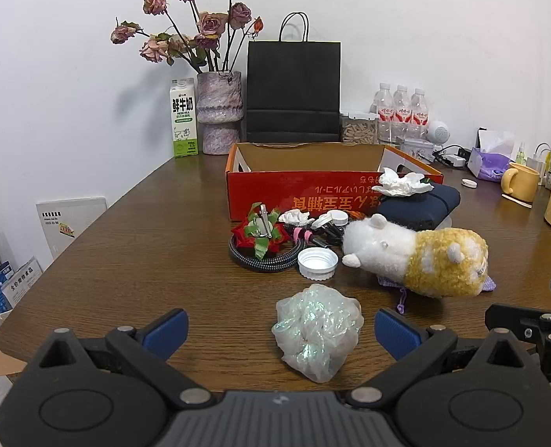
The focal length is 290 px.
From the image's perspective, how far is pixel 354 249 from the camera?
0.253 metres

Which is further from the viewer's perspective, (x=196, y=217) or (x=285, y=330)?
(x=196, y=217)

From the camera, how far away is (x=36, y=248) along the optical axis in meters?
1.110

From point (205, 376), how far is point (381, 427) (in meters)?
0.175

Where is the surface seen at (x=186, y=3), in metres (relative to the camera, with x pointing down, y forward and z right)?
(-0.711, 0.710, -0.288)

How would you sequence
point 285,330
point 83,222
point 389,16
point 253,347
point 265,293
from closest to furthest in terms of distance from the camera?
point 285,330 < point 253,347 < point 265,293 < point 389,16 < point 83,222

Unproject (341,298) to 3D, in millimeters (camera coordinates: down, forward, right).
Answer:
(51, 191, 45)

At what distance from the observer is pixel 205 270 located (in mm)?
312

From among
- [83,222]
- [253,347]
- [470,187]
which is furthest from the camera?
[83,222]

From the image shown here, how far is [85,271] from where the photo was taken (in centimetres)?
30.3

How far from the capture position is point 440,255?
0.196 meters

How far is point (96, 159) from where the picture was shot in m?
0.938

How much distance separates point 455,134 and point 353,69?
43.5 centimetres

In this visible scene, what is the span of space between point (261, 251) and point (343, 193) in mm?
163

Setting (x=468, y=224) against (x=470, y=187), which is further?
(x=470, y=187)

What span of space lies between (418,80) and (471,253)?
2.808 feet

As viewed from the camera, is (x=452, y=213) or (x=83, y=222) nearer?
(x=452, y=213)

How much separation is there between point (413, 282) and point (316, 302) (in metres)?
0.098

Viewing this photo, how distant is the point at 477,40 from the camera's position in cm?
70.1

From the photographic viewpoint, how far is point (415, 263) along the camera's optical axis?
0.222 meters

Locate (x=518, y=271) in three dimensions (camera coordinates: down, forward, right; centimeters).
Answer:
(5.9, 28.9, 32.6)

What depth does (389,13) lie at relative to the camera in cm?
70.9

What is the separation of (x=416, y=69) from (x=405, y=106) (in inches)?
5.70
